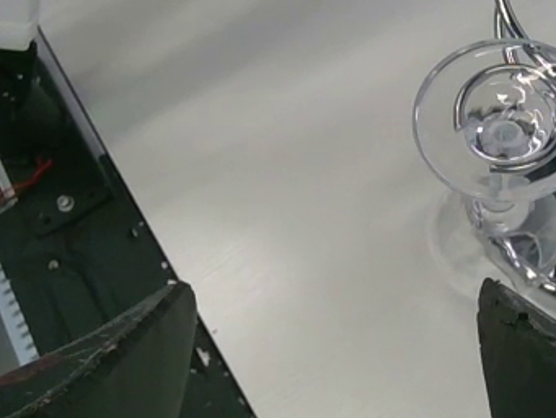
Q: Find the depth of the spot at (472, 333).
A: I'd say 0.431 m.
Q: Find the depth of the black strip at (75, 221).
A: I'd say 0.540 m.
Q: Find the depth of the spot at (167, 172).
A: I'd say 0.548 m.
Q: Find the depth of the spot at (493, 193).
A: I'd say 0.229 m.
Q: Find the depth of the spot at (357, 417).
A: I'd say 0.424 m.
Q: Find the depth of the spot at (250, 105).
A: I'd say 0.561 m.
